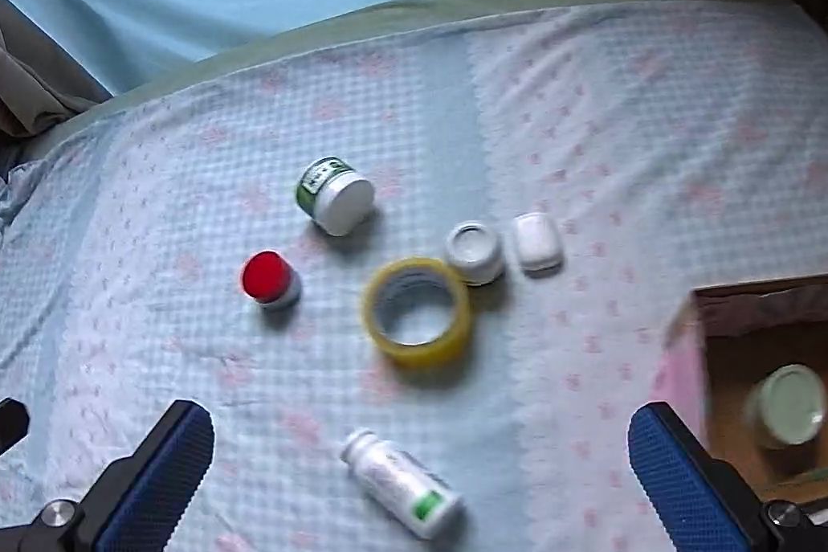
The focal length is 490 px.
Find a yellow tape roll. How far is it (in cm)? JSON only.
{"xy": [418, 323], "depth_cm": 47.3}
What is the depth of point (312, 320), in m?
0.497
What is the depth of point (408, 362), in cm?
44.1
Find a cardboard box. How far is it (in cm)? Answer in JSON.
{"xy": [819, 470], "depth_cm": 28.9}
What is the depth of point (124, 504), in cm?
7.0
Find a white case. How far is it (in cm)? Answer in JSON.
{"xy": [536, 241], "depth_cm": 46.5}
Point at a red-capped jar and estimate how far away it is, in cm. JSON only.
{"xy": [271, 279], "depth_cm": 48.7}
